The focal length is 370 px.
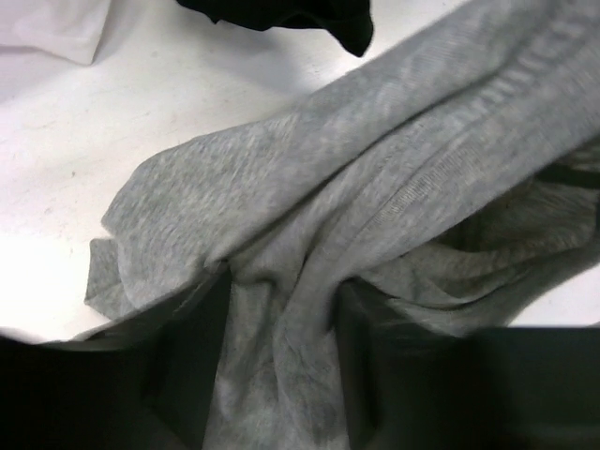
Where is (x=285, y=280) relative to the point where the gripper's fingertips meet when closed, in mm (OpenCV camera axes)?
(2, 3, -8)

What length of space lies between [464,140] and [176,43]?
23.8 centimetres

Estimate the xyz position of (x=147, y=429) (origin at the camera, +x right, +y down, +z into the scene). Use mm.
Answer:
(-28, 39, 70)

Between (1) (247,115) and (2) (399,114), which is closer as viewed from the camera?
(2) (399,114)

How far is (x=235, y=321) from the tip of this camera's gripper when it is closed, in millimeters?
28

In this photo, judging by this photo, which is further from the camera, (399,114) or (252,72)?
(252,72)

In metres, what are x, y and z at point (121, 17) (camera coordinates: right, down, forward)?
(-0.125, -0.154, 0.265)

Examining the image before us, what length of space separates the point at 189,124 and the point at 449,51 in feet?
0.672

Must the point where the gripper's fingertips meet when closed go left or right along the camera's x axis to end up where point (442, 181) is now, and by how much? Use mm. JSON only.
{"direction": "right", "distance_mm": 49}

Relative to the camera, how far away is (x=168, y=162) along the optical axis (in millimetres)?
150

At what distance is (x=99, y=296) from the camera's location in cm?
24.1

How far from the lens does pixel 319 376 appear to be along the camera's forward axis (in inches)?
5.77

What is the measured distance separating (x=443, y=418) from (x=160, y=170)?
13.8cm

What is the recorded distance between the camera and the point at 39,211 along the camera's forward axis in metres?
0.260

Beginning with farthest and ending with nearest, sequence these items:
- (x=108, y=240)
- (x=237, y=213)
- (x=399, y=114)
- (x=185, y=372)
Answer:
(x=108, y=240) > (x=237, y=213) > (x=399, y=114) > (x=185, y=372)

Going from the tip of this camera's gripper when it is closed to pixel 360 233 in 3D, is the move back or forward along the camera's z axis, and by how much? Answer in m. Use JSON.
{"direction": "back", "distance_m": 0.031}

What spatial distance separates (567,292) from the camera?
0.886ft

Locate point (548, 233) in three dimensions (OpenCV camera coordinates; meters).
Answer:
(0.096, 0.002, 0.136)

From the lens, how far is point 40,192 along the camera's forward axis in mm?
260

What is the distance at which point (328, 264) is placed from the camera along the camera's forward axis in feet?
0.418

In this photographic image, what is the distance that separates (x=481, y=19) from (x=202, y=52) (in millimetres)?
222

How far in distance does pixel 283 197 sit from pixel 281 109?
160 mm

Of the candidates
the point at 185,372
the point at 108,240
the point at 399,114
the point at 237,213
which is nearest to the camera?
the point at 185,372

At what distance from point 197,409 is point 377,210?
0.076 meters

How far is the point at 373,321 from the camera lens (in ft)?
0.281

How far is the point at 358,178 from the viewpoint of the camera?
0.116 metres

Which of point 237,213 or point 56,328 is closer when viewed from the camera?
point 237,213
